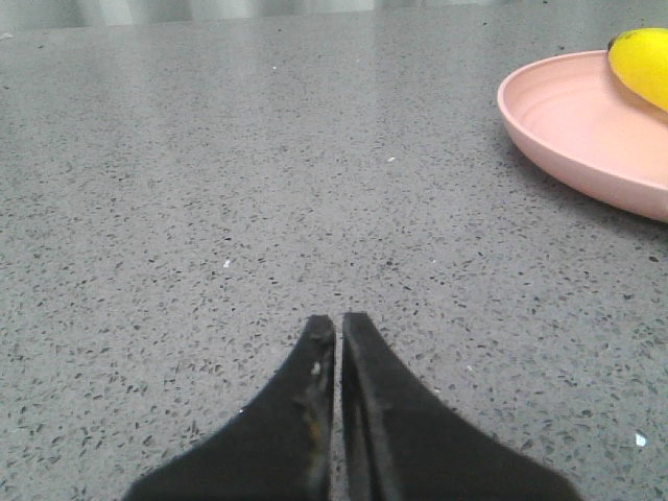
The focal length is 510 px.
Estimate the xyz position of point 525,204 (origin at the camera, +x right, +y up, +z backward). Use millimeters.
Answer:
(91, 12, -247)

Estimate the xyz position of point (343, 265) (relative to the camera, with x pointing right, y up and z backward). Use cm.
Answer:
(0.4, -1.5, -21.5)

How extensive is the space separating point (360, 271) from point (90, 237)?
5.03 inches

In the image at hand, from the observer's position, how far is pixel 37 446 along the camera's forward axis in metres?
0.151

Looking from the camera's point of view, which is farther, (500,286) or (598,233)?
(598,233)

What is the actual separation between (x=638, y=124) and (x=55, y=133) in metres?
0.366

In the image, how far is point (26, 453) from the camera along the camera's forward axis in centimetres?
15.0

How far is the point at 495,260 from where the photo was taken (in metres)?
0.213

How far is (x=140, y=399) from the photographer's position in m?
0.163

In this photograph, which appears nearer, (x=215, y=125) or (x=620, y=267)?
(x=620, y=267)

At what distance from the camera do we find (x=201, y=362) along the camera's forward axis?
0.175 m

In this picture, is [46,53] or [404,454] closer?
[404,454]

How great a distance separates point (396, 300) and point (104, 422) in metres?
0.106

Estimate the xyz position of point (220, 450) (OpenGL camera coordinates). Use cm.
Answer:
(-1.3, -2.6, -6.1)

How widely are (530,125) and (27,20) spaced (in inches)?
23.75

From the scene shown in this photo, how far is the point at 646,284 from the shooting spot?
198 millimetres

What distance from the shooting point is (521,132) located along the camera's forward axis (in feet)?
0.811

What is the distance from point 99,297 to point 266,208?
86mm

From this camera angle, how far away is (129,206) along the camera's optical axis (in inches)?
10.28

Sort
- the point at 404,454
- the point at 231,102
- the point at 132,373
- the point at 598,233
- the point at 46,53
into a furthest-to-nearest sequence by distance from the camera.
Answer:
the point at 46,53 > the point at 231,102 > the point at 598,233 > the point at 132,373 > the point at 404,454

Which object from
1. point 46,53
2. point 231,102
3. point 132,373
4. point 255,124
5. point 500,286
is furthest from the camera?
point 46,53

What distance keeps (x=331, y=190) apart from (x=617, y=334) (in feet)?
0.473

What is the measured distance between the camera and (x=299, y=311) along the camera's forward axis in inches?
7.61
